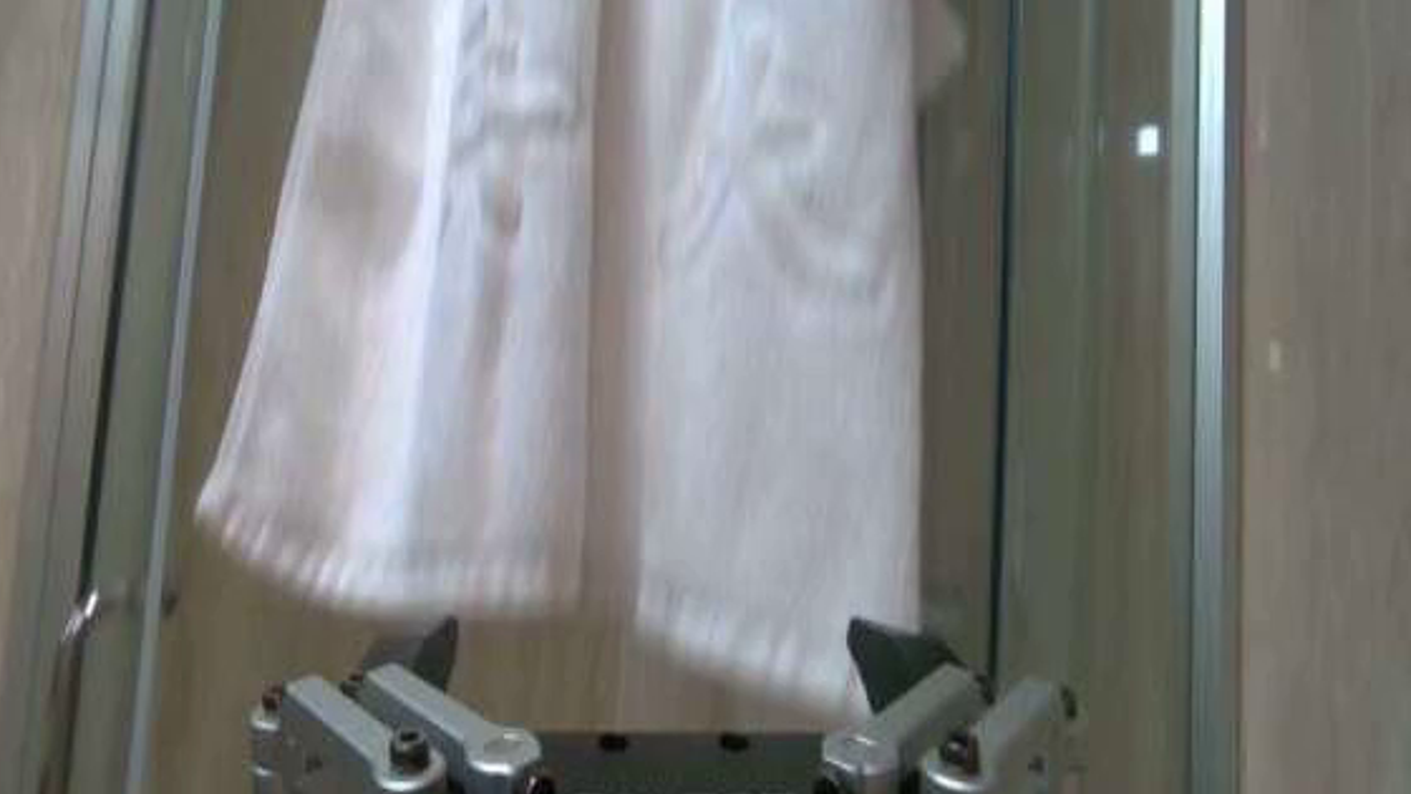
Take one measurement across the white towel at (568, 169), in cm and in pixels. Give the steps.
Real size: about 26.9 cm
Edges: (301, 108), (920, 250)
Apparent size = sqrt((920 - 301)^2 + (250 - 108)^2) = 635 px
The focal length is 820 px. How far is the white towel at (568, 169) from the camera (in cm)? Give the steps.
Depth = focal length * real size / apparent size = 820 * 26.9 / 635 = 34.7 cm
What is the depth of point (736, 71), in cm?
35.1
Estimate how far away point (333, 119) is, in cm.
38.1
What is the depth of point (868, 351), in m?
0.307
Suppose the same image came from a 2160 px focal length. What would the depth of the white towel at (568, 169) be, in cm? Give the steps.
Depth = focal length * real size / apparent size = 2160 * 26.9 / 635 = 91.5 cm
